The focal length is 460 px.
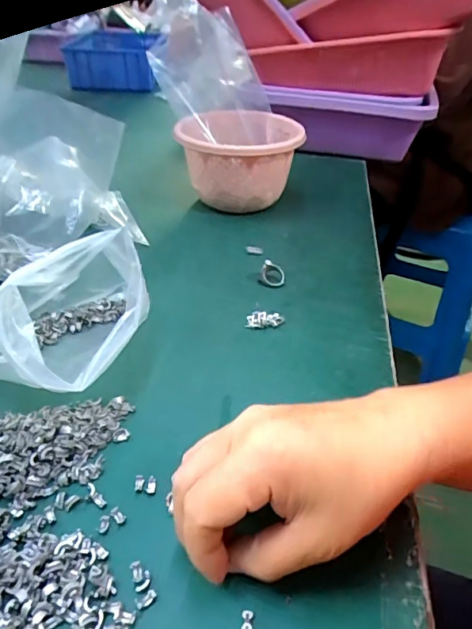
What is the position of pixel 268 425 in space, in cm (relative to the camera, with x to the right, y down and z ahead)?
(1.4, 4.8, 20.0)

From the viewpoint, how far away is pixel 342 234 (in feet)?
1.70

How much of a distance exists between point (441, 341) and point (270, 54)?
915 millimetres

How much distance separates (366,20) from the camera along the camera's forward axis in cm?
53.1

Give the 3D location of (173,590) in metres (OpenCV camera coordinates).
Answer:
(-0.030, 0.131, 0.219)

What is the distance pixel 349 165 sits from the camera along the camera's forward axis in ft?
2.27

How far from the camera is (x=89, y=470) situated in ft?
0.88

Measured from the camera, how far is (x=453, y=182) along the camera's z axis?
3.376 feet

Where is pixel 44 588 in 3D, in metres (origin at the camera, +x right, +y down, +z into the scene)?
(-0.090, 0.129, 0.217)

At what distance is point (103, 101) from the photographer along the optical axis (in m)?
1.01

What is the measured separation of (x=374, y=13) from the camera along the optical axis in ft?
1.66

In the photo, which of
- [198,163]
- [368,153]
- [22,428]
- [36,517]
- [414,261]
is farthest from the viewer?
[414,261]

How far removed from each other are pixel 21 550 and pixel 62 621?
4.3cm

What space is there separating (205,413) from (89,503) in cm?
9.2

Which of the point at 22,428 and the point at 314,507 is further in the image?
the point at 22,428

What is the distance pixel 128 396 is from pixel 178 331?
0.08 meters

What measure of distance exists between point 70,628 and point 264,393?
0.574ft

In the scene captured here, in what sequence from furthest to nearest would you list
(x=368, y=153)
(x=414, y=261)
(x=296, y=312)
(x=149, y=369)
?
(x=414, y=261), (x=368, y=153), (x=296, y=312), (x=149, y=369)

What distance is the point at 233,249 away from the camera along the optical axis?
1.592ft

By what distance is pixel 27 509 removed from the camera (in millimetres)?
250

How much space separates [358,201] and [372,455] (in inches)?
17.77

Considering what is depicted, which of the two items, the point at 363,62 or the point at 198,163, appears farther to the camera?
the point at 363,62

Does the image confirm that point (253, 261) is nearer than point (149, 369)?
No
